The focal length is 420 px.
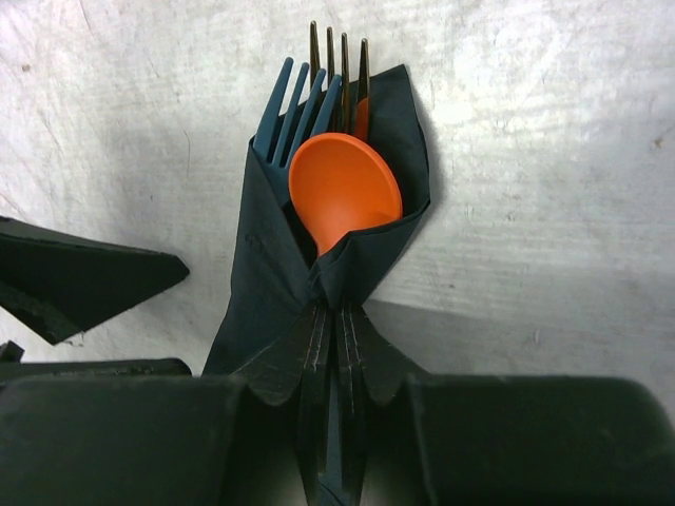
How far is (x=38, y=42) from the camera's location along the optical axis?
240 mm

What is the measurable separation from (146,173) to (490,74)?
0.545 feet

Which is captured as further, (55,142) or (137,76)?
(55,142)

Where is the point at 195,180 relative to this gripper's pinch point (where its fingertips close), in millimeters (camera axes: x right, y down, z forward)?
(-60, -51, 38)

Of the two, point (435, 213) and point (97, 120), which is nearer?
point (435, 213)

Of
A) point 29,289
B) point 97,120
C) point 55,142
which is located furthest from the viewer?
point 55,142

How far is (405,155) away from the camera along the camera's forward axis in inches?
4.92

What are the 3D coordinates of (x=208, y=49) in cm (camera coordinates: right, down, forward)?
(-5.2, -8.2, 16.7)

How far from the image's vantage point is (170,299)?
21.5 centimetres

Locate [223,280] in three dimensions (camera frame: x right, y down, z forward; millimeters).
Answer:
(-51, 13, 189)

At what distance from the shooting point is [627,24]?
0.311 feet

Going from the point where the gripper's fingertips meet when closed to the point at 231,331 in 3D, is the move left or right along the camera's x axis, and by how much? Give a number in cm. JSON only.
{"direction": "left", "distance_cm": 4.1}

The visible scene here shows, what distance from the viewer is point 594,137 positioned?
10.2 cm

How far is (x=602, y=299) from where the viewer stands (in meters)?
0.108

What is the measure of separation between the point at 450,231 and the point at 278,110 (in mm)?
68

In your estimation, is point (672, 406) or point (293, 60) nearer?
point (672, 406)

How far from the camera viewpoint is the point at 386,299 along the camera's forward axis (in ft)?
0.473

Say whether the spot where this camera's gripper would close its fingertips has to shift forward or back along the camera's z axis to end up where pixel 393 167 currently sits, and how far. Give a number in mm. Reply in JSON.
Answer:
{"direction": "back", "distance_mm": 22}

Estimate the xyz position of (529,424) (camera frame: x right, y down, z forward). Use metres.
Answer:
(0.014, 0.012, 0.030)

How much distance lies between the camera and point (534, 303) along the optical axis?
11.8 cm

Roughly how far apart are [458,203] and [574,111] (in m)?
0.038

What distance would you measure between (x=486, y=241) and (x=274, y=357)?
7.1 centimetres

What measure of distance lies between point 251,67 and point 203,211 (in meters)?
0.066

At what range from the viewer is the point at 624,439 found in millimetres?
29

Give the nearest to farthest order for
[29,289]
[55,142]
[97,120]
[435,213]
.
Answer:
1. [435,213]
2. [29,289]
3. [97,120]
4. [55,142]

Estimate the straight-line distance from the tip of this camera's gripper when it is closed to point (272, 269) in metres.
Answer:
0.025

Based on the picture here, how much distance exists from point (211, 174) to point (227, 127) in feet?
0.074
